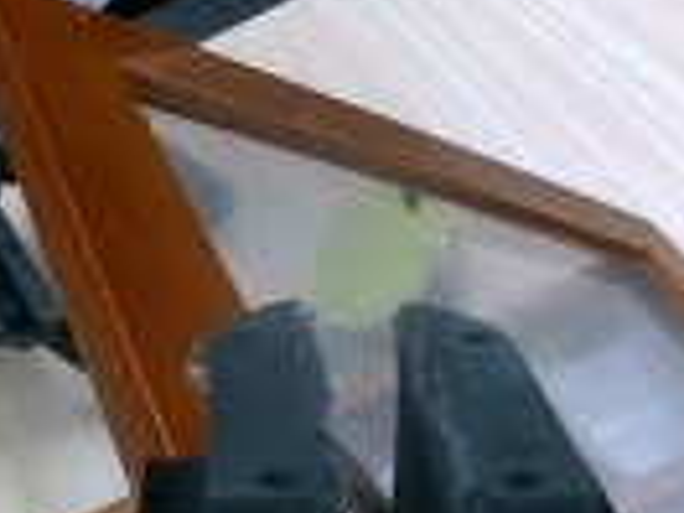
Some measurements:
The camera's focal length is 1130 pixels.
the surface at (x=85, y=246) vs the surface at (x=297, y=380), which is further away
Answer: The surface at (x=85, y=246)
the surface at (x=494, y=137) vs the surface at (x=54, y=489), which is further away
Answer: The surface at (x=494, y=137)
the surface at (x=681, y=354) vs the surface at (x=660, y=7), which is further away
Answer: The surface at (x=660, y=7)
Give the depth of the surface at (x=240, y=406) relative to the camera. No need to be exact.
Answer: 4 inches
I need the actual distance from the surface at (x=85, y=246) to the surface at (x=297, y=380), not the on-screen one. No need to be exact.
Answer: 3 inches
The surface at (x=660, y=7) is how far from the surface at (x=54, y=489)? No need to be exact.
Answer: 12 inches
